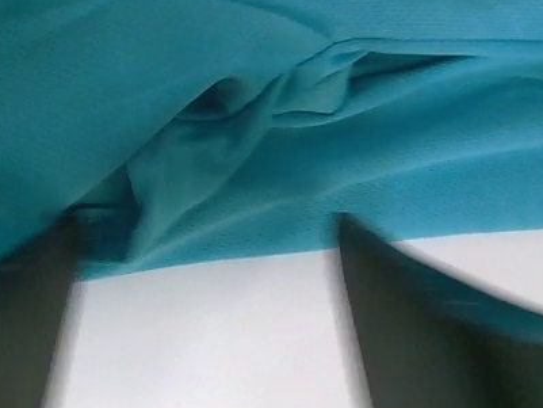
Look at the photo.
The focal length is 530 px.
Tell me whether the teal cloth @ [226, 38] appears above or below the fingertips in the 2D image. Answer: In the 2D image, the teal cloth @ [226, 38] is above the fingertips.
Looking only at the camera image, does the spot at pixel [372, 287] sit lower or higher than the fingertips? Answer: The spot at pixel [372, 287] is lower in the camera image.
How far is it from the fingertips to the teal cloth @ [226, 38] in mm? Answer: Distance is 51 millimetres.
